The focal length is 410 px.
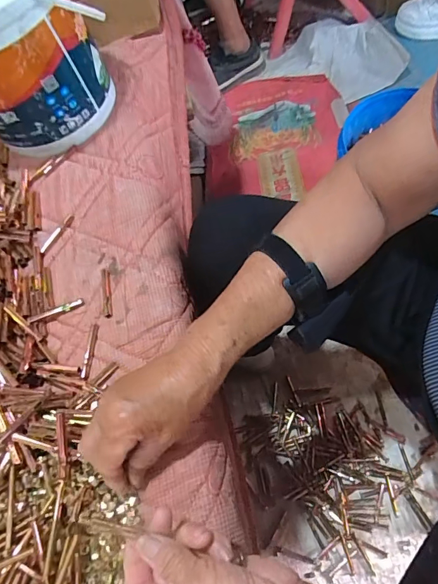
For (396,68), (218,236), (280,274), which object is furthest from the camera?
(396,68)

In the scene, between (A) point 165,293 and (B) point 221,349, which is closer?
(B) point 221,349

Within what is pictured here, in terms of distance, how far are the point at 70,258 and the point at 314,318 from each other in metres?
0.30

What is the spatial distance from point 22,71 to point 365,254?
420 mm

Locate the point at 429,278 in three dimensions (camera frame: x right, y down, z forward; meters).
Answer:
(0.230, -0.013, 0.421)

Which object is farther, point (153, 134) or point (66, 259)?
point (153, 134)

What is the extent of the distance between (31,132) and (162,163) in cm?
16.6

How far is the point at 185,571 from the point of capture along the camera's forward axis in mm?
267

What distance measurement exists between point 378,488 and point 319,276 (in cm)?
55.1

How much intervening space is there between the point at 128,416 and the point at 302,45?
1.43 meters

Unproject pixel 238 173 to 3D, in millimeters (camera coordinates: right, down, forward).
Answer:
(67, -333, 1175)

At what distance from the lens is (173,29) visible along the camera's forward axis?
0.71 meters

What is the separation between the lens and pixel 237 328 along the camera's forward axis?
1.163 ft

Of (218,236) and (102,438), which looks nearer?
(102,438)

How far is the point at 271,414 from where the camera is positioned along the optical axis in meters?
0.82

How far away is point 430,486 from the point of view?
69.7cm

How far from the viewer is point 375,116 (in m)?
0.85

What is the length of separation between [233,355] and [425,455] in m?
0.59

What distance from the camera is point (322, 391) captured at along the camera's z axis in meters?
0.82

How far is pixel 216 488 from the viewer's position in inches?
13.90

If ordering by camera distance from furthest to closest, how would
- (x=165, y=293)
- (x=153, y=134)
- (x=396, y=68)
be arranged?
(x=396, y=68) > (x=153, y=134) > (x=165, y=293)

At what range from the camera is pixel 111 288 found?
46.5 centimetres

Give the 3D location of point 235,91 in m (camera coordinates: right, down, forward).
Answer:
(0.064, -0.623, 1.304)
